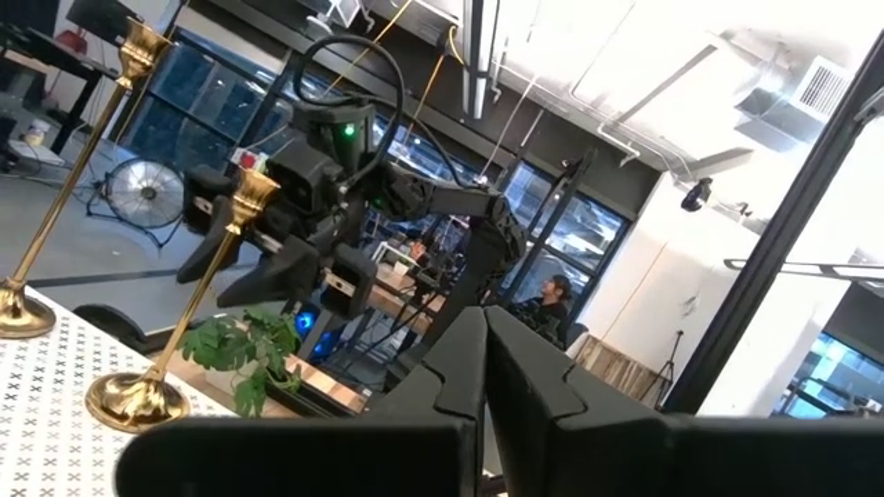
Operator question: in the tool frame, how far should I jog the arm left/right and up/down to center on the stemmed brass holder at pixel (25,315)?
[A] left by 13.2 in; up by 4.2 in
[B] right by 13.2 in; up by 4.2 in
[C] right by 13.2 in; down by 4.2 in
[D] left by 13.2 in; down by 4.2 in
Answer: D
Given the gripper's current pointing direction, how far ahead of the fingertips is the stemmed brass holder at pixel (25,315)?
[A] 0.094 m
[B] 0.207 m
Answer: B
